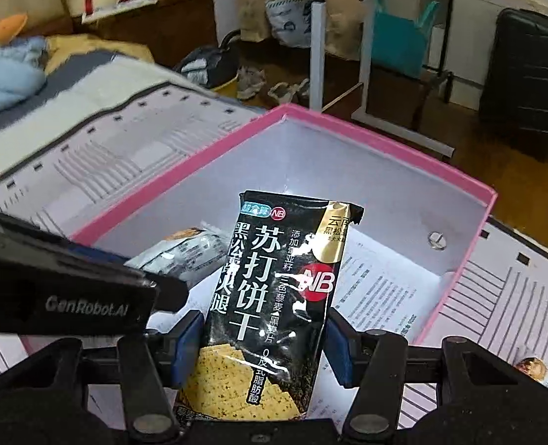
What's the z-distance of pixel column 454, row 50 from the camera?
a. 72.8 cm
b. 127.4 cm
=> b
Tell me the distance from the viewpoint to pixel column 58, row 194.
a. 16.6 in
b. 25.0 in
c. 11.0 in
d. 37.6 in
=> a
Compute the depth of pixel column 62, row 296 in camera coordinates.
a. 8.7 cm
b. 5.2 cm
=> a
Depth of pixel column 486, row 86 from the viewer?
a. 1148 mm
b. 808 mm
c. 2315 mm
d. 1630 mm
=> a
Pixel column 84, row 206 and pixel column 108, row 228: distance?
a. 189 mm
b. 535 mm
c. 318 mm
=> a
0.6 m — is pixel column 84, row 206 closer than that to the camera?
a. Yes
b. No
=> a
